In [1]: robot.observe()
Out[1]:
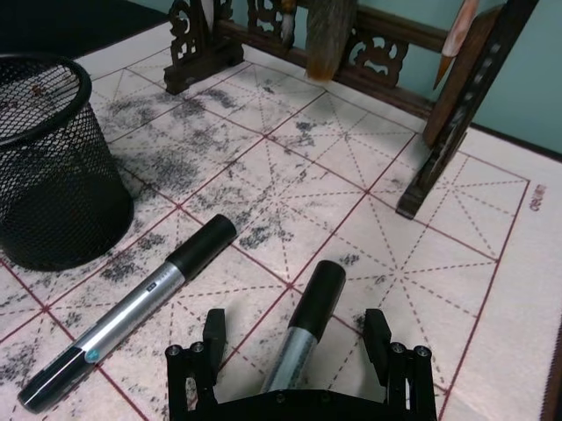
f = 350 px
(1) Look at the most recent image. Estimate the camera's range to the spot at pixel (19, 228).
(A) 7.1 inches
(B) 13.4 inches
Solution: A
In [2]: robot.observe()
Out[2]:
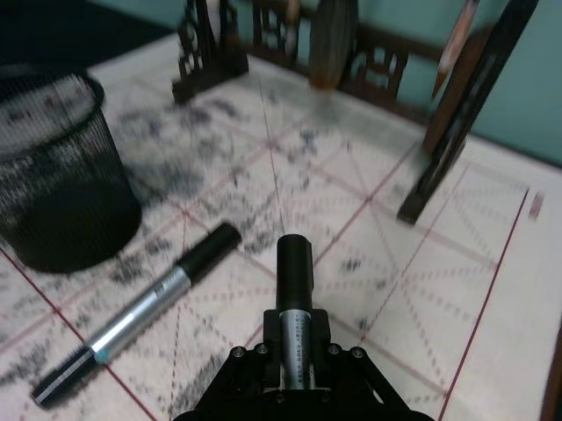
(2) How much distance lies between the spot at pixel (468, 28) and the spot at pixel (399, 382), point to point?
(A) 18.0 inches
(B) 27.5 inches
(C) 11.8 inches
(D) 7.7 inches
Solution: D
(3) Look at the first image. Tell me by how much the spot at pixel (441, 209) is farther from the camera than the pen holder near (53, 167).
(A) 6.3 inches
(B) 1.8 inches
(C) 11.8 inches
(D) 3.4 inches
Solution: D
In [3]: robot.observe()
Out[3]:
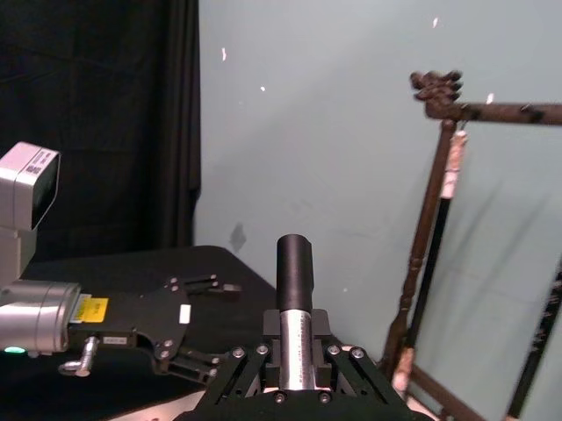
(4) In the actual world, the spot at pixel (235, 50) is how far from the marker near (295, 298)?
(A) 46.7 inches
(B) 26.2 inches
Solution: B
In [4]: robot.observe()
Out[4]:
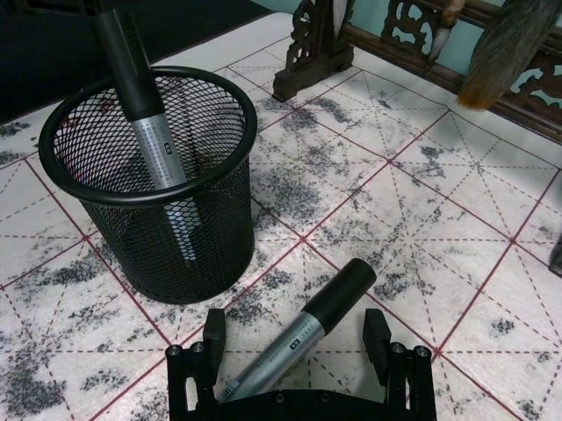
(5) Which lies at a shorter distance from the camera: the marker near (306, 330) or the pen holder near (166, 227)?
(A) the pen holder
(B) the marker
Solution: A
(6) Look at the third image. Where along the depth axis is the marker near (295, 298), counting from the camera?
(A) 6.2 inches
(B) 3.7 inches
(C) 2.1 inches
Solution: A
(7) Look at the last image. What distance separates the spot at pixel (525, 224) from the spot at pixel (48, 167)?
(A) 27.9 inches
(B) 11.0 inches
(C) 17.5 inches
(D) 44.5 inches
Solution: B
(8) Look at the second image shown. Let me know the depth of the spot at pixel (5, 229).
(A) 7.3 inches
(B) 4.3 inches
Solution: A
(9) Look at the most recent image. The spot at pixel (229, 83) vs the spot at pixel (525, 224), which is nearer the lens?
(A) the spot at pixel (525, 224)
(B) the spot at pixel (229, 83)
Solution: B
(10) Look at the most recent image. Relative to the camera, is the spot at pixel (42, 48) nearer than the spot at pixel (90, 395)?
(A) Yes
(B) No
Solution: B
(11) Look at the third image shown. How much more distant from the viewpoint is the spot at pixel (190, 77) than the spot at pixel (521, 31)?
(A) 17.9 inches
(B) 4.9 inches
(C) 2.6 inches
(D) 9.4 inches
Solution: A
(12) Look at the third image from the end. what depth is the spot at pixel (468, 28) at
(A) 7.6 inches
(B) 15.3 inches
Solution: A
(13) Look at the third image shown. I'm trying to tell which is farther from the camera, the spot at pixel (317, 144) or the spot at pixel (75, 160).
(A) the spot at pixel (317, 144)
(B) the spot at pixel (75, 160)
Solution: B
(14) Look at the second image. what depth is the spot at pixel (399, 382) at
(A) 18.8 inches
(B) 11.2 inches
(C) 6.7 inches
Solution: C
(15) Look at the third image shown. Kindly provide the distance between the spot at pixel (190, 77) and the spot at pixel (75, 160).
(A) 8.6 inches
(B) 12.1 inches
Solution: B
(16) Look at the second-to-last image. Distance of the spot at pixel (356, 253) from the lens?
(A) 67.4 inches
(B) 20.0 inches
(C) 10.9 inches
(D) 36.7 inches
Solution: B
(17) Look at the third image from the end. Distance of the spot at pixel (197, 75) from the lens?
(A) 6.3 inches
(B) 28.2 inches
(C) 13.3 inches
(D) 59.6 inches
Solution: C
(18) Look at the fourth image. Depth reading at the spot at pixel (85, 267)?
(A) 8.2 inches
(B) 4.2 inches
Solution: A
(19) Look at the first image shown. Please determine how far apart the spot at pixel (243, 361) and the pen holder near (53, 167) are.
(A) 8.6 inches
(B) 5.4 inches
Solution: B
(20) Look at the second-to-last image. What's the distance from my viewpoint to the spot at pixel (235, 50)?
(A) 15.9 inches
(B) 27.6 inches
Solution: B
